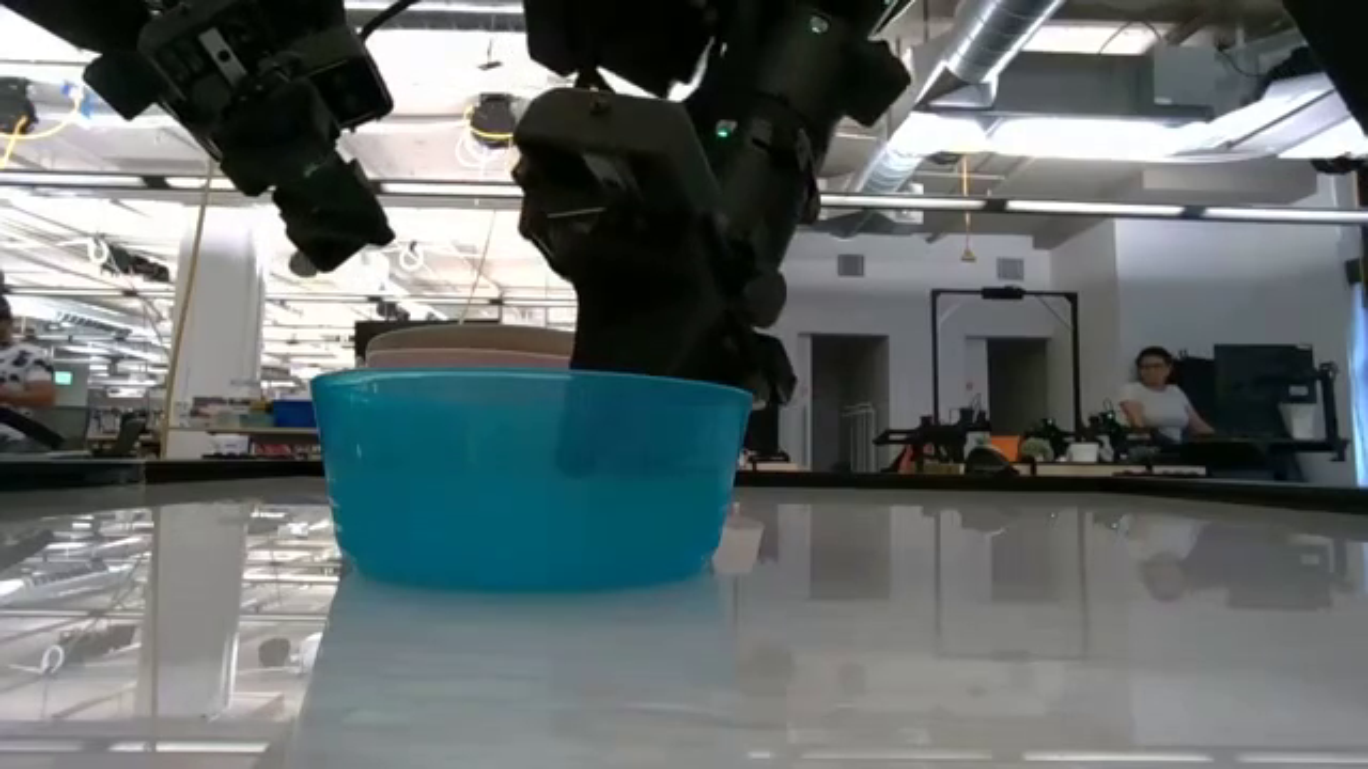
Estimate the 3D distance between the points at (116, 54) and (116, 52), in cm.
0.1
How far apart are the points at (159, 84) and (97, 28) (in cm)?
6.5
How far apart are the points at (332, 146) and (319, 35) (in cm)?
9.6
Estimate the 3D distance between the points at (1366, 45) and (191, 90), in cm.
59.6
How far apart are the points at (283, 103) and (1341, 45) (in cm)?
56.4
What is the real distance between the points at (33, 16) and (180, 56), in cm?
18.6
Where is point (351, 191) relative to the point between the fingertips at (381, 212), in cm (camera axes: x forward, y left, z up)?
-1.6, 1.0, 0.8
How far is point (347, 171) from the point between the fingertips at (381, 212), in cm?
2.7
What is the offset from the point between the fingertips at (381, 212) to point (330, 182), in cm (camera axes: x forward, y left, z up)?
-1.7, 2.0, 1.2
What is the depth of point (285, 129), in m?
0.389
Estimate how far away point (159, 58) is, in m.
0.333
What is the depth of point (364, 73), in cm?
43.8
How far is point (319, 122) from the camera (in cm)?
38.6
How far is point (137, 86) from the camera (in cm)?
42.8
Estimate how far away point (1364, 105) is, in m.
0.371
